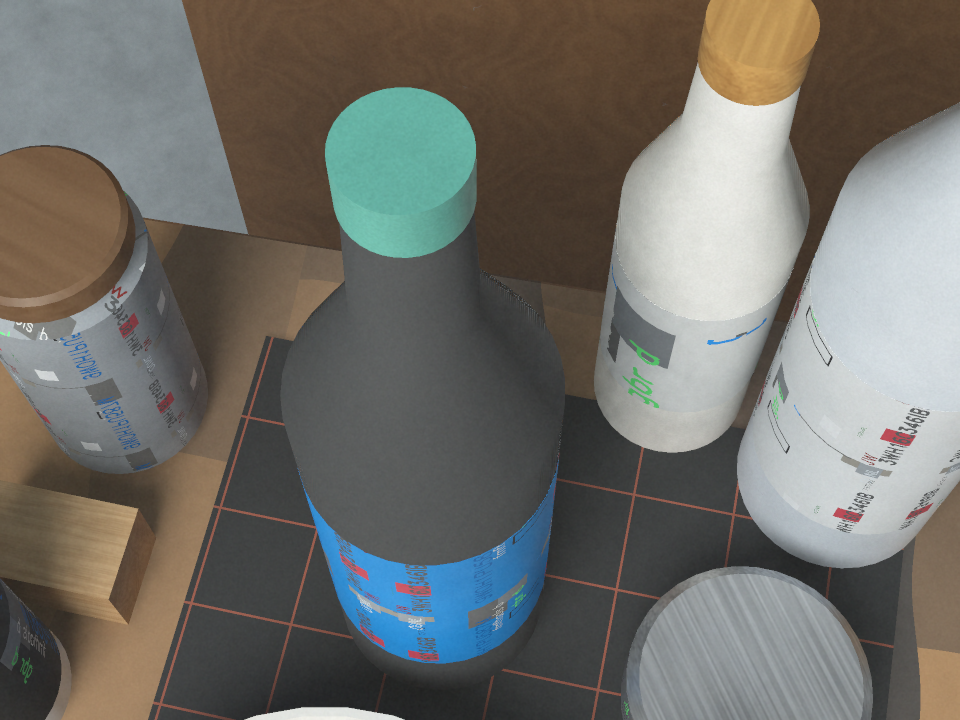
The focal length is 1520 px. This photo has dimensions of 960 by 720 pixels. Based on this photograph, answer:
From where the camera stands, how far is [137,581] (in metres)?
0.57

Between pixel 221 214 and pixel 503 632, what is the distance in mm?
1126

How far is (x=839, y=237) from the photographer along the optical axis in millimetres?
423

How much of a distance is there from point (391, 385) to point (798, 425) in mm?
189

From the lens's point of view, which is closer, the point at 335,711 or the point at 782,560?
the point at 335,711

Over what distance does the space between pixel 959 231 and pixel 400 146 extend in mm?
162

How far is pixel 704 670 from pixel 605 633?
0.05m

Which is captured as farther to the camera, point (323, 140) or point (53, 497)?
point (323, 140)

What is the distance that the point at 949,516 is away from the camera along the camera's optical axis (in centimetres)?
58.7

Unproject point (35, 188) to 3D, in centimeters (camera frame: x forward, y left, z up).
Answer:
(48.4, 14.1, 5.4)

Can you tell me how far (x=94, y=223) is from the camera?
478mm

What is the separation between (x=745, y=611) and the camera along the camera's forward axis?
534 mm

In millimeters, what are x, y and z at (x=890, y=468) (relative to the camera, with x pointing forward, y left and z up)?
(484, -130, -34)

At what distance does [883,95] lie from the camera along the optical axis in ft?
3.26

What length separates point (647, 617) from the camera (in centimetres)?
53.7

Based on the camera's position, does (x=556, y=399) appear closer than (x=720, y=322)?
Yes

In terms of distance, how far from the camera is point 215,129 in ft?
5.32
